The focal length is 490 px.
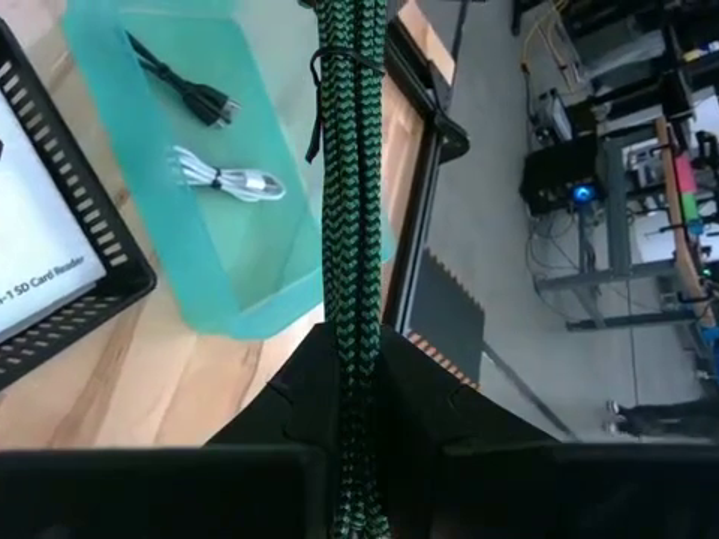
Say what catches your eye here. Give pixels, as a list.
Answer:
- black cable (181, 83)

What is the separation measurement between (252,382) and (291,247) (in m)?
0.122

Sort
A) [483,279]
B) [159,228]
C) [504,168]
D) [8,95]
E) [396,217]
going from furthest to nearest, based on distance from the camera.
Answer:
[504,168] > [483,279] > [396,217] > [159,228] > [8,95]

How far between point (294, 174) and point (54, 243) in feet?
0.787

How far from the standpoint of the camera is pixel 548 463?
3.9 centimetres

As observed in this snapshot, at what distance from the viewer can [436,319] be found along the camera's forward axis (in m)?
2.329

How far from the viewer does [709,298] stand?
10.128ft

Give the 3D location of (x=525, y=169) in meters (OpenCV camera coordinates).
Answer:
(1.251, -0.760, 3.838)

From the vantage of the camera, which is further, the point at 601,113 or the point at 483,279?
the point at 601,113

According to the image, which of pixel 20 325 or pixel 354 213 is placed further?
pixel 20 325

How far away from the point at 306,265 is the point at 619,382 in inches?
189.39

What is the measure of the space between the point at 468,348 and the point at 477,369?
0.422 ft

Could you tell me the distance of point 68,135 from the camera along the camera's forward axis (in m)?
0.237

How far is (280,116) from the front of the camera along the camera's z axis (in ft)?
1.439

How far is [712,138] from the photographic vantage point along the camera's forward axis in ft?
12.591

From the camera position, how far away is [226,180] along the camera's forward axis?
36.0 cm

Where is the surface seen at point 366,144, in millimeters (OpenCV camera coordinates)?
(1, -25, 98)

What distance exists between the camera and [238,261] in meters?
0.371
